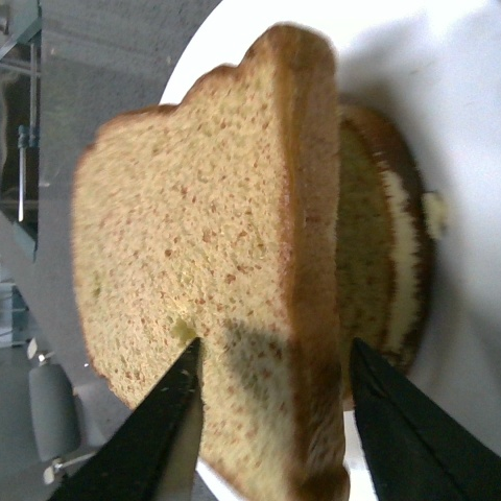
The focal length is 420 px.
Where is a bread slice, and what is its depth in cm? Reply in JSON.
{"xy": [204, 227], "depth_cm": 11.4}
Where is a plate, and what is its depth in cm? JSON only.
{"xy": [463, 73], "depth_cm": 10.4}
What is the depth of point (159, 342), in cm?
14.1
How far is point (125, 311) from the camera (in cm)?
16.3
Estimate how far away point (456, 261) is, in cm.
10.9
